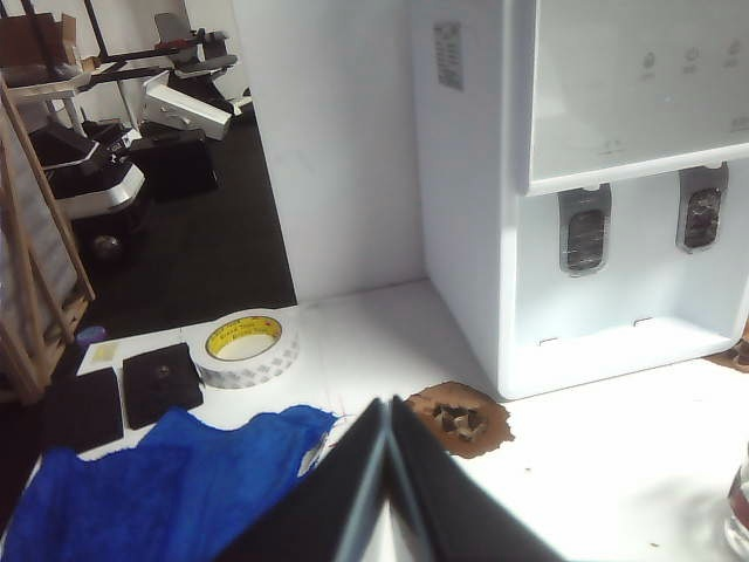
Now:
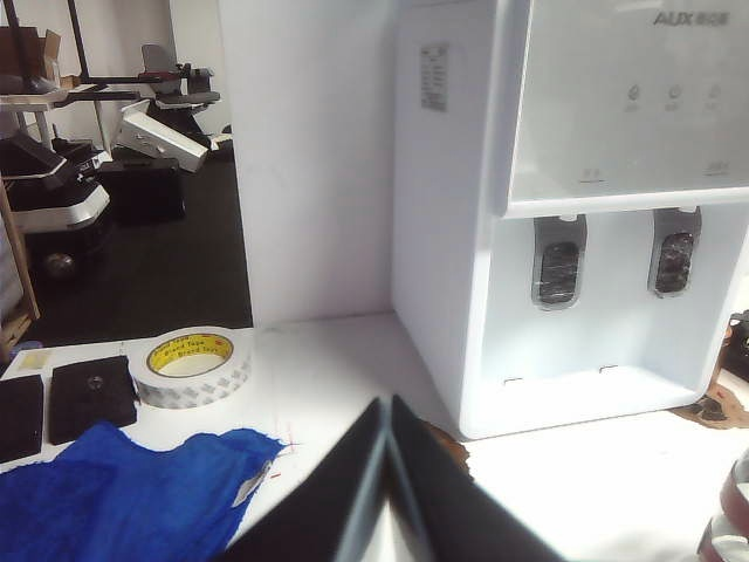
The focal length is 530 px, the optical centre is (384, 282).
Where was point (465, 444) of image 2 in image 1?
[504, 404]
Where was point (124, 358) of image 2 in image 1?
[185, 345]
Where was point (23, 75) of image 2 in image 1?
[47, 63]
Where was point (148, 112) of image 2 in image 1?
[168, 84]
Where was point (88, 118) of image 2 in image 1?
[112, 96]
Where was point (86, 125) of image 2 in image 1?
[111, 103]
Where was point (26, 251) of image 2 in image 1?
[74, 236]
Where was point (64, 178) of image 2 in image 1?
[99, 162]
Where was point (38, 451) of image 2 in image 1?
[121, 436]
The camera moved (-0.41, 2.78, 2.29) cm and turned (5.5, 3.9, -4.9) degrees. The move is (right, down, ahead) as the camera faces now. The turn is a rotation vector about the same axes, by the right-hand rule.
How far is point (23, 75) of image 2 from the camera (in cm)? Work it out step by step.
Match in image 1: (47, 63)
Lens distortion: small
Without the rotation = (47, 63) rotated by (-5.5, -3.9, 4.9) degrees = (26, 83)
Disparity in y = 83 - 75 = 8 px, too small to triangulate
Depth ≈ 244.6 cm
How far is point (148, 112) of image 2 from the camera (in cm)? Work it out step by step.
Match in image 1: (168, 84)
Lens distortion: small
Without the rotation = (168, 84) rotated by (-5.5, -3.9, 4.9) degrees = (148, 116)
Disparity in y = 116 - 112 = 4 px, too small to triangulate
Depth ≈ 403.4 cm
